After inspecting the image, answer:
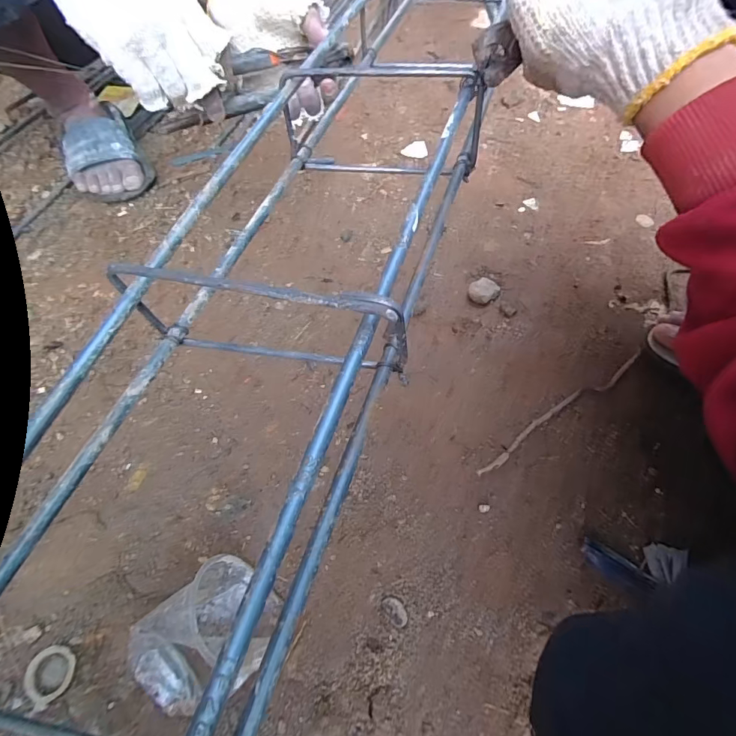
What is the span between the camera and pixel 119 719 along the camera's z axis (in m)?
0.32

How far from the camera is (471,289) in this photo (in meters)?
0.52

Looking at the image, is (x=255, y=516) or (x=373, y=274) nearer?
(x=255, y=516)

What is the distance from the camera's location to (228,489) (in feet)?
1.36

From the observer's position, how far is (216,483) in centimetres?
41.8

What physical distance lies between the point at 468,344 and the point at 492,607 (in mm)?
269

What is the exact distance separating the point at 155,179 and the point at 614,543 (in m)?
0.77

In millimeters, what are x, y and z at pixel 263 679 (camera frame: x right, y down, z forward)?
(-37, 110, 152)

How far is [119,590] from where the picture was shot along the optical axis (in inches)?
14.52

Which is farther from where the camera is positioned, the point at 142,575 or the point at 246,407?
the point at 246,407

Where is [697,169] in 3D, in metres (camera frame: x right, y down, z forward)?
(0.166, -0.101, 0.217)

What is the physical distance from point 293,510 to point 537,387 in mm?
376

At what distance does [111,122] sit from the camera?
0.67 m

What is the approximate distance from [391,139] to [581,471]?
24.09 inches

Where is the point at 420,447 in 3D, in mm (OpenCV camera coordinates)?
(53, 80, 433)

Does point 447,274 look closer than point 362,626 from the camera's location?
No

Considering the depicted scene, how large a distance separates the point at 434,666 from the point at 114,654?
10.01 inches

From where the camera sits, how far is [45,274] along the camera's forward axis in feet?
1.95

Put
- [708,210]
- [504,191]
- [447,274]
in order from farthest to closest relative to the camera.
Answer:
[504,191], [447,274], [708,210]

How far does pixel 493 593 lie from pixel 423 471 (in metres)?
0.12

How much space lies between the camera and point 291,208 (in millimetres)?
627

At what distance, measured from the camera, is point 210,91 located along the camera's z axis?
394mm

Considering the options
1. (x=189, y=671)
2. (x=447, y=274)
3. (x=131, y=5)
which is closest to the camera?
(x=189, y=671)
